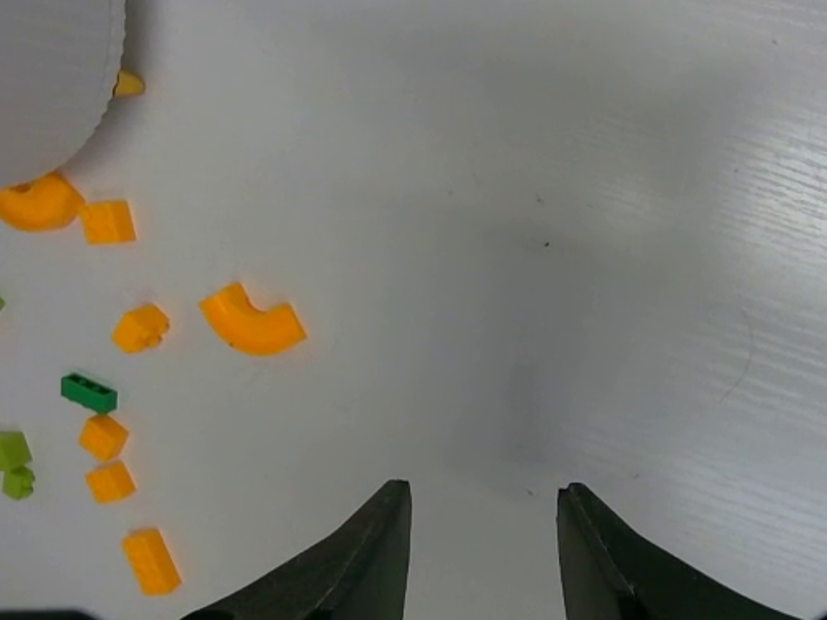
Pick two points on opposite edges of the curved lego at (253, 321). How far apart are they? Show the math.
Real size ~ 3.1 cm
Endpoints: (232, 285), (272, 352)
Size in pixels = sqrt((272 - 232)**2 + (352 - 285)**2) = 78 px
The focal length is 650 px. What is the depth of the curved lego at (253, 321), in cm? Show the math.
Depth = focal length * real size / size in pixels = 650 * 3.1 / 78 = 25.8 cm
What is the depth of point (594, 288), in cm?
21.9
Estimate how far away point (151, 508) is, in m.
0.311
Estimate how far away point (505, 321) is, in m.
0.231
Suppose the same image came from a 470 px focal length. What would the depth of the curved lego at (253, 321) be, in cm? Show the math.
Depth = focal length * real size / size in pixels = 470 * 3.1 / 78 = 18.7 cm
